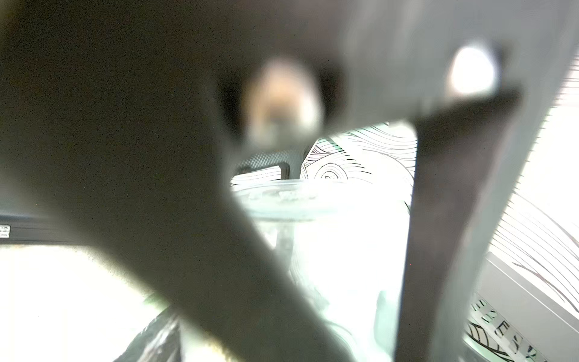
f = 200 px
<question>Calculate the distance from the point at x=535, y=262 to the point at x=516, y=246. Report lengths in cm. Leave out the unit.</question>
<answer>2.6</answer>
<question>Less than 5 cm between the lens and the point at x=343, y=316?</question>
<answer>No</answer>
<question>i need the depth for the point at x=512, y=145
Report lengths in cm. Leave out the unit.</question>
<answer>4.6</answer>
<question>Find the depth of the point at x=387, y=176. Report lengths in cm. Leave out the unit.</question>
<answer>50.5</answer>
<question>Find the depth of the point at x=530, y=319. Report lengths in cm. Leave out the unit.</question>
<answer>20.2</answer>
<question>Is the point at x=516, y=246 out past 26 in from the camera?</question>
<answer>No</answer>
